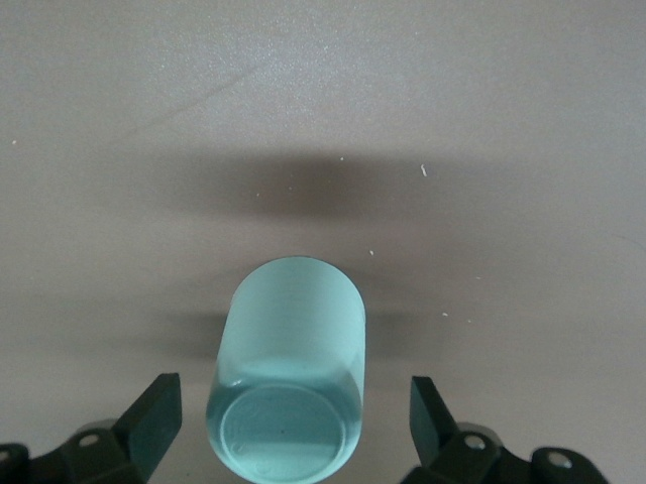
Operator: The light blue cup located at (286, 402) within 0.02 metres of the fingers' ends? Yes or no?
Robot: no
